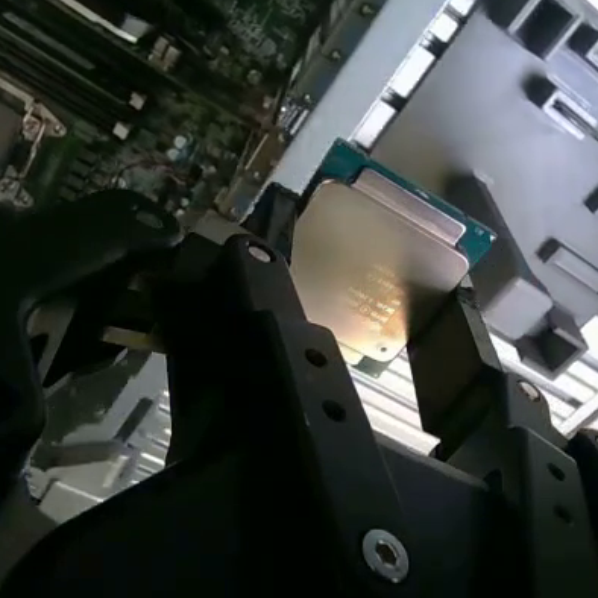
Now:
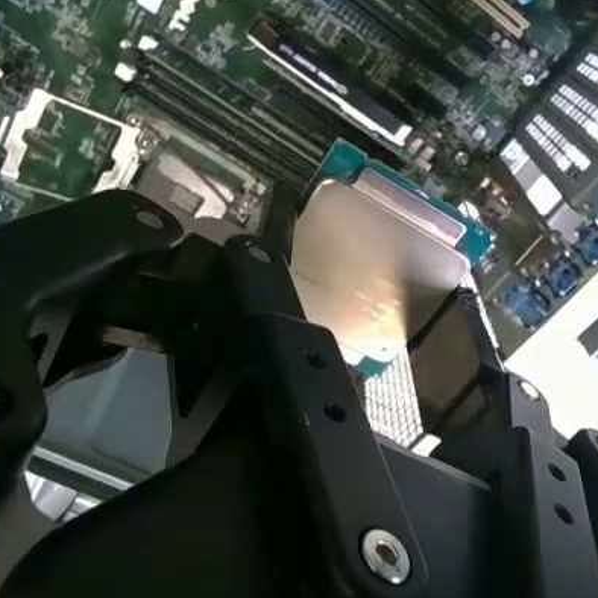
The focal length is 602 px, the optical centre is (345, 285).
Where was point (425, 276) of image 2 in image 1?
moved
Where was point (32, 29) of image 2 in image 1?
out of view
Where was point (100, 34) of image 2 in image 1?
out of view
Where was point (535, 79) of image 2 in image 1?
out of view
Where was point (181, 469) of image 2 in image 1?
on the gripper
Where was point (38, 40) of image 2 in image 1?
out of view
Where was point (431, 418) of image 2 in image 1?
on the gripper
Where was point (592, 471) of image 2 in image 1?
on the gripper
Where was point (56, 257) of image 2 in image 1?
on the gripper
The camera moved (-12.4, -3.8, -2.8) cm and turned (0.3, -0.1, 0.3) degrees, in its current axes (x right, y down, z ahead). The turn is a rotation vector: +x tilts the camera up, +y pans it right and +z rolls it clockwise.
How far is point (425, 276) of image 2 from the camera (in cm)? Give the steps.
Same point in image 1: it moved, so can't triangulate
Depth ≈ 14.3 cm
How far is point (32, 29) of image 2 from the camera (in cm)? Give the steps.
Same point in image 1: out of view, so can't triangulate
Depth ≈ 33.1 cm
